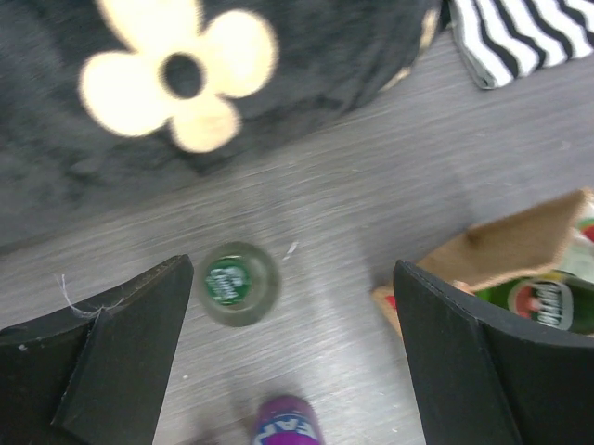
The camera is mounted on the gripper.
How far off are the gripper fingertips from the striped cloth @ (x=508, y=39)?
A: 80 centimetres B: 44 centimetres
B
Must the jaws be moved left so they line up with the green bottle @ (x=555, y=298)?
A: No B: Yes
A
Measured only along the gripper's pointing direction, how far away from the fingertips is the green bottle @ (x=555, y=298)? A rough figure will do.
4 centimetres.
